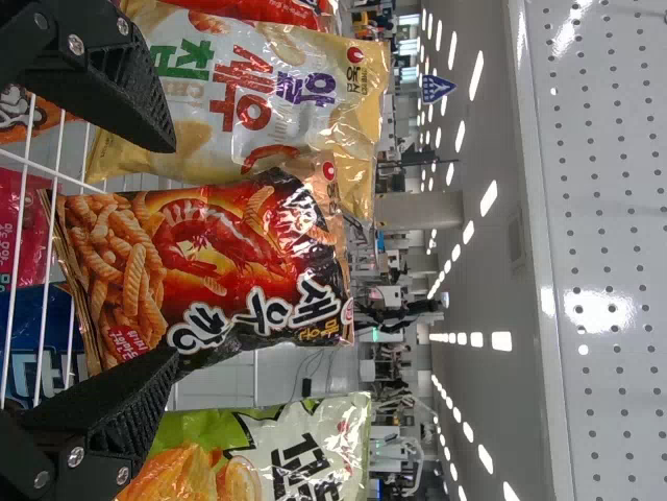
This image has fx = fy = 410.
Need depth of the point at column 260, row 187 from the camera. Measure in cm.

about 30.1 centimetres

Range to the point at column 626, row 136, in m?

about 0.349 metres

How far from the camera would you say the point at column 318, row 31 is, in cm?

about 37.3 centimetres

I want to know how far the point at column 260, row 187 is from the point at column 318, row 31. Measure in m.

about 0.173 metres

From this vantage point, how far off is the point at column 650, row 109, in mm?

about 349 millimetres

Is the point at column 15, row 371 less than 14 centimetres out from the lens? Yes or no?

no

